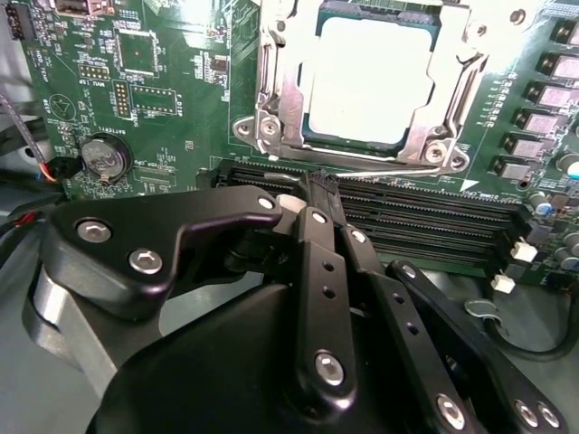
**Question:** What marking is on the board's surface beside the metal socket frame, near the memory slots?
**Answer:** A small white triangle

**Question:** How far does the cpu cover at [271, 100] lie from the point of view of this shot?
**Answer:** 14.4 cm from the camera.

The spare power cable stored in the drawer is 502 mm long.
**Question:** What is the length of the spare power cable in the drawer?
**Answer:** 502 mm

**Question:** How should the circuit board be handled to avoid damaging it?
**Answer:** Hold it gently by its edges and avoid touching or pressing on the components.

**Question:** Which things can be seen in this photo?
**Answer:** A black robotic hand, a green circuit board with a processor in a metal socket, black memory slots, a coin battery and some cables.

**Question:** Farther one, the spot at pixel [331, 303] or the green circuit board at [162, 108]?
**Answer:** It's the green circuit board at [162, 108].

